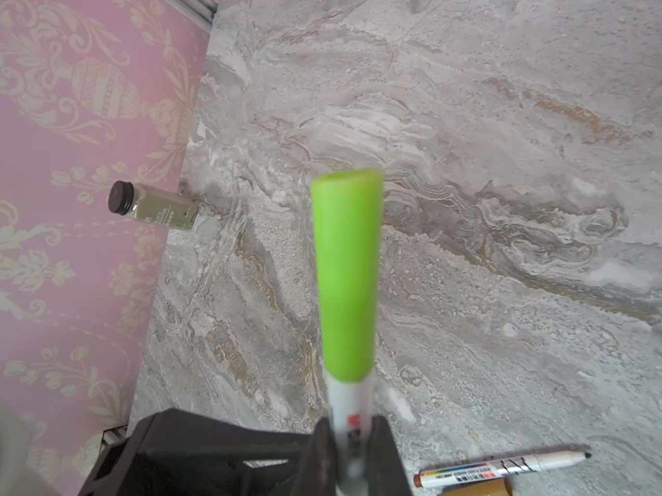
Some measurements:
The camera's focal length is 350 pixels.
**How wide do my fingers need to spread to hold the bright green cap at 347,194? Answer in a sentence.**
For the bright green cap at 347,194, the width is 1.1 cm.

